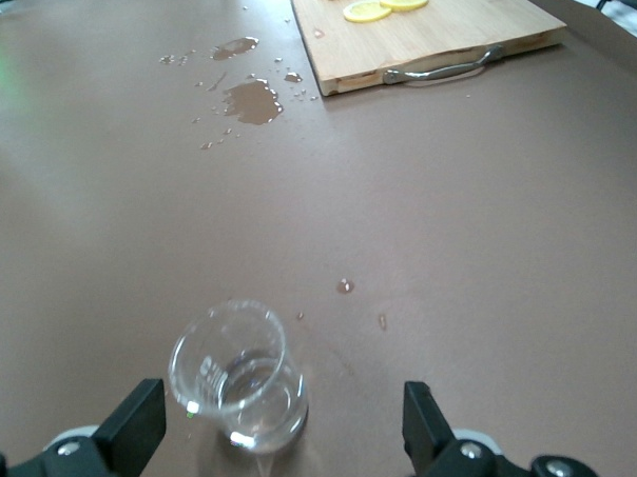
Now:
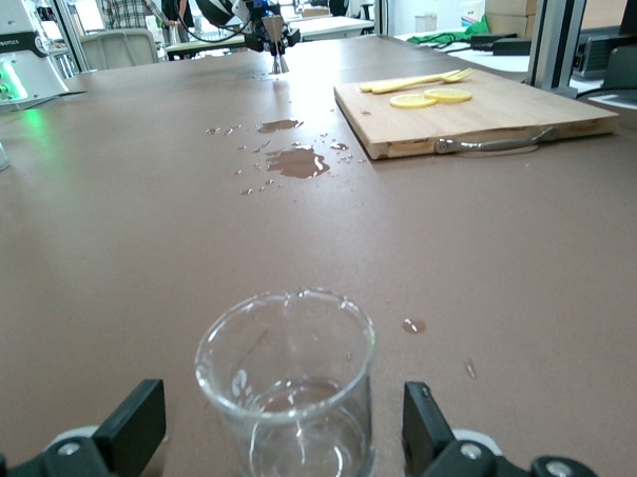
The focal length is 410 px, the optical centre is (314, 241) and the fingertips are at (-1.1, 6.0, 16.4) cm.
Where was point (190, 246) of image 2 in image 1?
[161, 216]
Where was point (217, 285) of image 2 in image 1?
[189, 259]
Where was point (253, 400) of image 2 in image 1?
[218, 375]
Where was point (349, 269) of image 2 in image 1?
[298, 232]
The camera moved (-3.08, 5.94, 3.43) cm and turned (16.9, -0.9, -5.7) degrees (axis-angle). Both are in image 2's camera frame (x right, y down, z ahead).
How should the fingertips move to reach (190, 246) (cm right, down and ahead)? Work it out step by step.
Match in image 1: (161, 216)
Lens distortion: small
Without the rotation = (161, 216) rotated by (-16.9, 0.9, 5.7) degrees = (162, 323)
Disparity in y = 323 − 246 = 77 px
Pixels from centre = 323 − 241 = 82 px
Depth = (focal length × move down − pixels from centre × move ahead) ÷ disparity = (410 × 5.94 − 82 × 3.43) ÷ 77 = (2435.4 − 281.26) ÷ 77 = 2154.14 ÷ 77 = 28.0 cm
Right of the camera = (x − centre x) × depth ÷ focal length = (190 − 314) × 28.0 ÷ 410 = -8.5 cm
Down from the camera = (y − centre y) × depth ÷ focal length = (246 − 241) × 28.0 ÷ 410 = 0.3 cm
From the fingertips = (right, down, depth) − fingertips = (-8.5, 0.3, 28.0) − (-1.1, 6.0, 16.4) = (-7.4, -5.7, 11.6) cm
Between the fingers? no
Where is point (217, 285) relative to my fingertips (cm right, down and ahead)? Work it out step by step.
Match in image 1: (189, 259)
Lens distortion: small
Without the rotation = (189, 259) rotated by (-16.9, 0.9, 5.7) degrees = (182, 372)
Disparity in y = 372 − 285 = 87 px
Pixels from centre = 372 − 241 = 131 px
Depth = (focal length × move down − pixels from centre × move ahead) ÷ disparity = (410 × 5.94 − 131 × 3.43) ÷ 87 = (2435.4 − 449.33) ÷ 87 = 1986.07 ÷ 87 = 22.8 cm
Right of the camera = (x − centre x) × depth ÷ focal length = (217 − 314) × 22.8 ÷ 410 = -5.4 cm
Down from the camera = (y − centre y) × depth ÷ focal length = (285 − 241) × 22.8 ÷ 410 = 2.4 cm
From the fingertips = (right, down, depth) − fingertips = (-5.4, 2.4, 22.8) − (-1.1, 6.0, 16.4) = (-4.3, -3.6, 6.4) cm
Between the fingers? no
